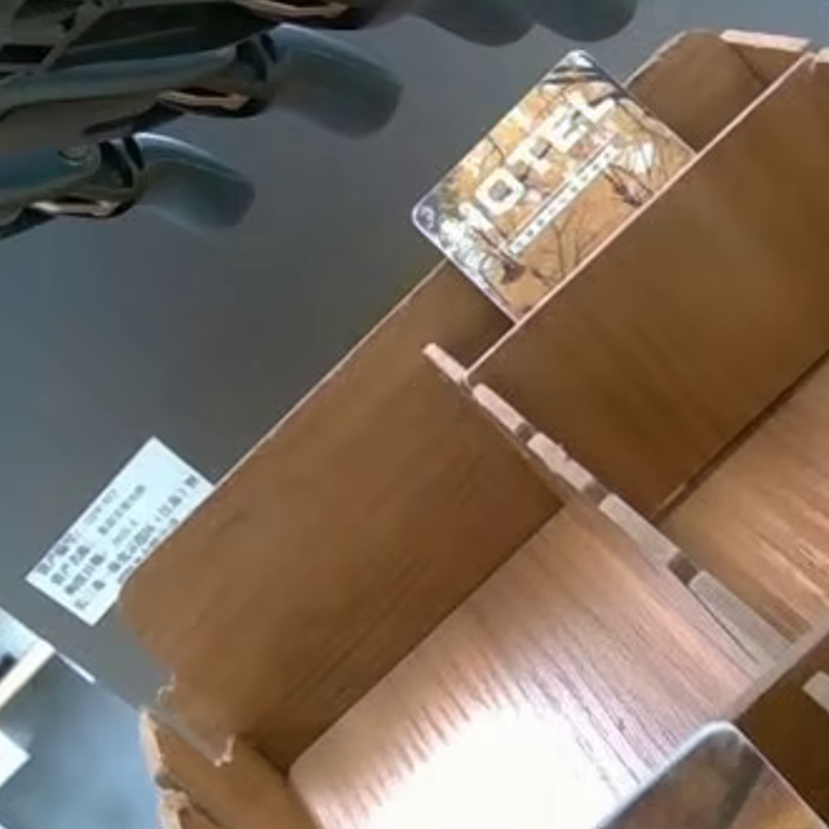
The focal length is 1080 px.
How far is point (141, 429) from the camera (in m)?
0.352
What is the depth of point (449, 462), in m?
0.248
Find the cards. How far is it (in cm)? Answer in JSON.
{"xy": [552, 186], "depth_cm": 23.5}
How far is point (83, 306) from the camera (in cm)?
33.6
